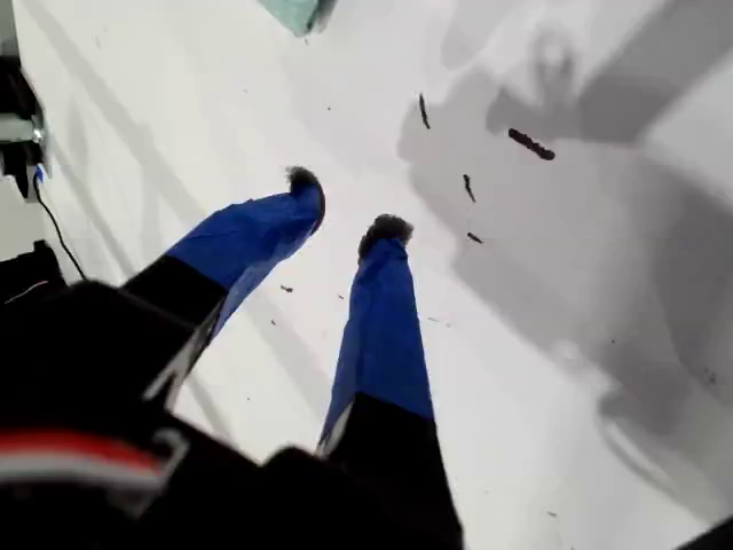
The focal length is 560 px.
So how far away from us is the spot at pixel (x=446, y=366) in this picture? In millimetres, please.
209 millimeters, roughly.
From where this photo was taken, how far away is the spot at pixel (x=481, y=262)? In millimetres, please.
Roughly 182 millimeters.
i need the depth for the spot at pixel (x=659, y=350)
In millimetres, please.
It's 150 millimeters away.
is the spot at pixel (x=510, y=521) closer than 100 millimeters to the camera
No
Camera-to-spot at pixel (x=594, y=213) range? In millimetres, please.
The depth is 150 millimeters.
